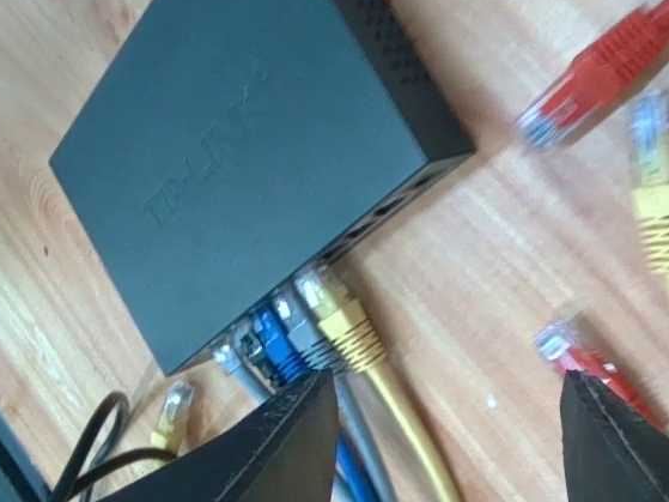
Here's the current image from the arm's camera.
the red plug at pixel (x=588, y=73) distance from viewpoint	18.8 cm
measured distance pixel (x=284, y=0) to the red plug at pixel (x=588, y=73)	8.9 cm
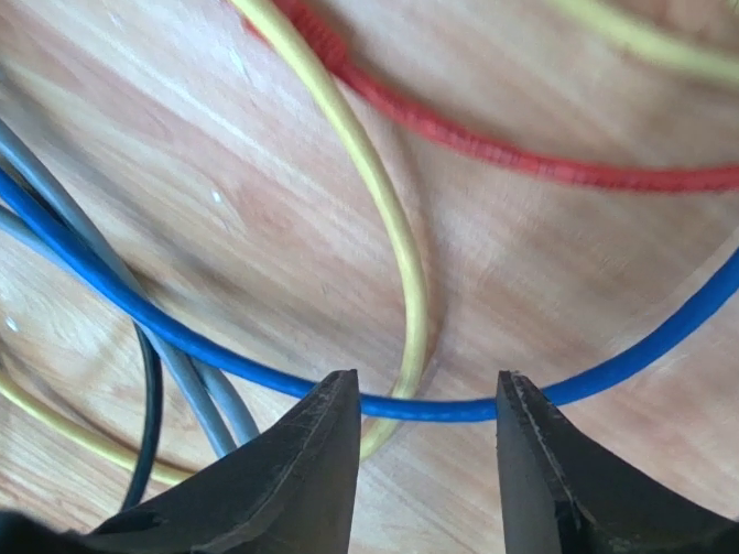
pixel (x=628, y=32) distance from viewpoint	14.9 cm
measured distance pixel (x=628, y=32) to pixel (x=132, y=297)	15.2 cm
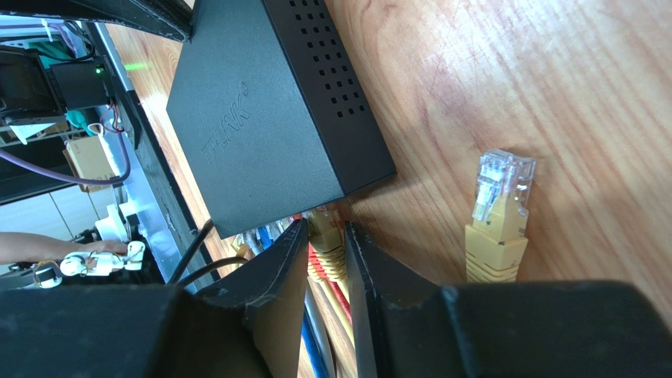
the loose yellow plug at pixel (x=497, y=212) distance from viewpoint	8.4 cm
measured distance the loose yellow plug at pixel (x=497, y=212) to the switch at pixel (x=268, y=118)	8.4 cm
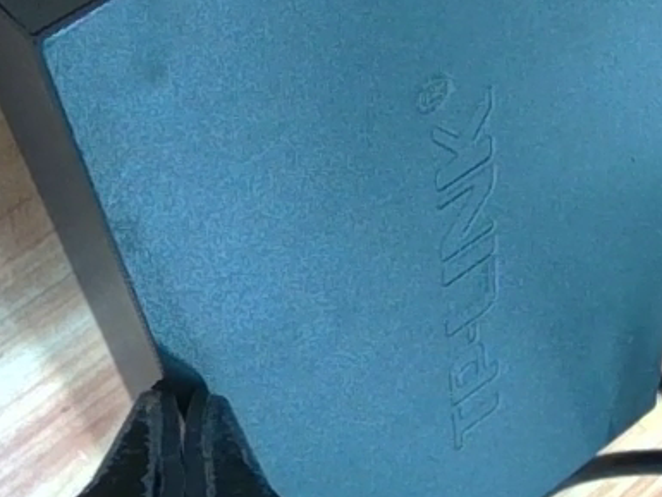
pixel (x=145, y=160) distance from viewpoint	11.9 cm
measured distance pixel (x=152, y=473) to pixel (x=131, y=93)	3.9 cm
